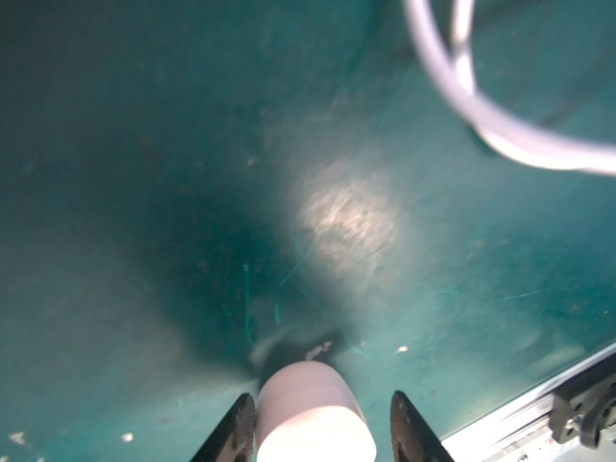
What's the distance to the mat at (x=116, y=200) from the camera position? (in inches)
About 2.7 in from the camera.
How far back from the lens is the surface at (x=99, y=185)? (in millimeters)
The depth is 67 mm.
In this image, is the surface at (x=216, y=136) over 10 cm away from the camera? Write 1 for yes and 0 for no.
0
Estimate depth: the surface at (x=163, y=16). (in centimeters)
That's 5.9 cm.
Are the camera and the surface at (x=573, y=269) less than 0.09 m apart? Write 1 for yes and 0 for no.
0
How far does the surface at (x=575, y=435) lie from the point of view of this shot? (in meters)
0.187 m, roughly.
